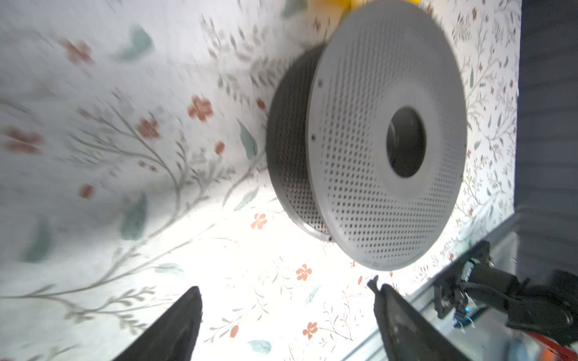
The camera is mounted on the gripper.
What distance is the spot at <447, 83> from the camera at? Tell me briefly. Approximately 18.6 centimetres.
What's the distance to the spot at <100, 169> from the camera position? Tell me briefly. It's about 12.5 centimetres away.
Roughly how much farther back than the spot at <151, 331> is the spot at <187, 54>? Tell me briefly. Approximately 7.6 centimetres.
